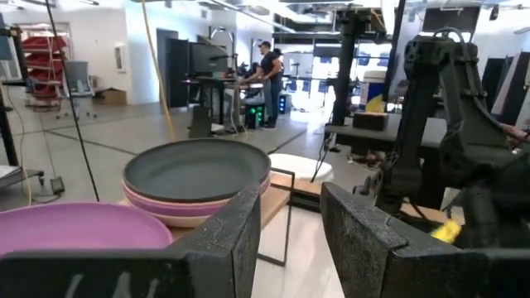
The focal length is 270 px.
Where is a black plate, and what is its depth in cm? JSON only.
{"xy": [199, 170], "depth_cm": 39.9}
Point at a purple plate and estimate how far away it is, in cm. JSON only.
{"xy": [76, 226], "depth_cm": 27.2}
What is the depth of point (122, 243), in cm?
27.7
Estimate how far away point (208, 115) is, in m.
3.872
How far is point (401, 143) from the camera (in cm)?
57.6
